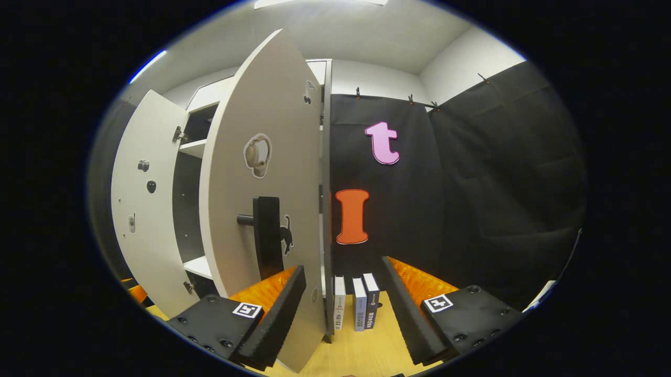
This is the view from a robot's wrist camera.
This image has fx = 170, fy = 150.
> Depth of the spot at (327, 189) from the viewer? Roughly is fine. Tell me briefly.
About 36 cm from the camera.
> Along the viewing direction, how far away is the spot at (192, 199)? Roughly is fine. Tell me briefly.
About 47 cm.
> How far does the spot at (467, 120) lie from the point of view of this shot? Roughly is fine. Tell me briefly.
Close to 65 cm.
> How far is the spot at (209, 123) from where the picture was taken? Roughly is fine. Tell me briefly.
Looks like 50 cm.
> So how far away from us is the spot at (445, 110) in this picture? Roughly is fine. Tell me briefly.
It's about 81 cm away.
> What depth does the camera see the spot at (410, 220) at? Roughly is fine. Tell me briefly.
The spot at (410, 220) sits about 83 cm away.
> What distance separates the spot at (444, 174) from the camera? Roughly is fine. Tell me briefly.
85 cm, roughly.
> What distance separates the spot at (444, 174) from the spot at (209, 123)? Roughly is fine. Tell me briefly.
They're about 126 cm apart.
